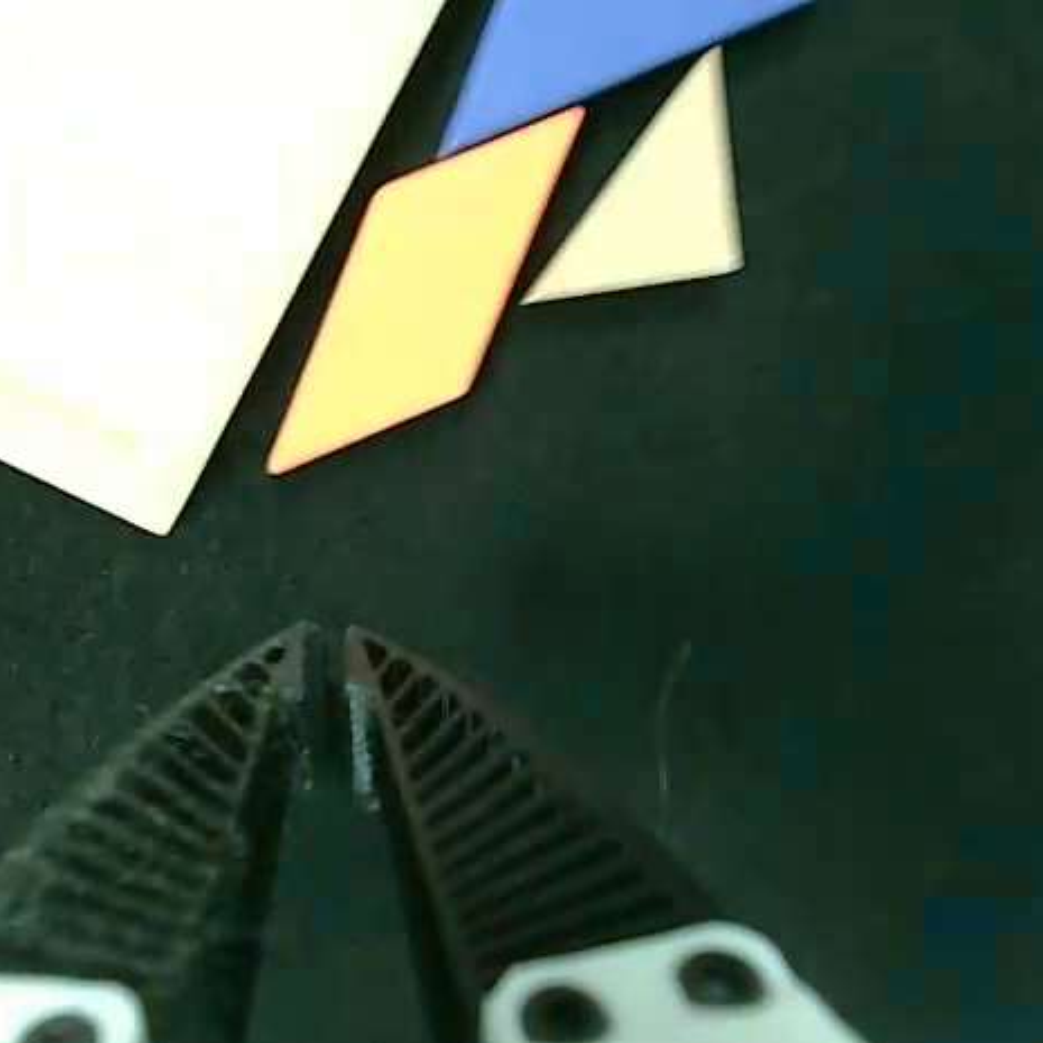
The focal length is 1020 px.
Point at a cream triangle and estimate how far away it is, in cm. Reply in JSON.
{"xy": [658, 214], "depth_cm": 17.1}
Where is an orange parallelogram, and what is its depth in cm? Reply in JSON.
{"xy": [427, 294], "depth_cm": 16.8}
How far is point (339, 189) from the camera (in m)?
0.16
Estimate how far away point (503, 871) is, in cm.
9.1
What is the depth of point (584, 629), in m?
0.19
